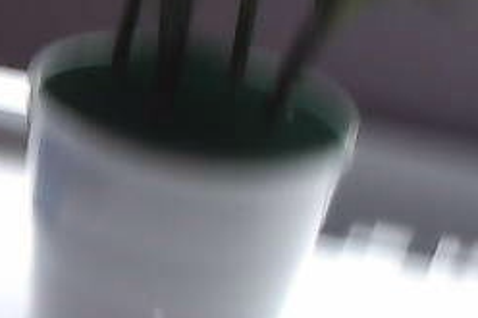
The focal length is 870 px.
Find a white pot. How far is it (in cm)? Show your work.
Position in the image: (191, 239)
Endpoints: (34, 212), (295, 267)
Size in pixels = sqrt((295 - 34)^2 + (267 - 212)^2) = 267 px
Real size: about 12.1 cm
Distance from the camera = focal length * real size / size in pixels = 870 * 12.1 / 267 = 39.4 cm
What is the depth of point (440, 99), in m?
0.713
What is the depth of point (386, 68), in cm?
70.8
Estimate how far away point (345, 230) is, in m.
0.641
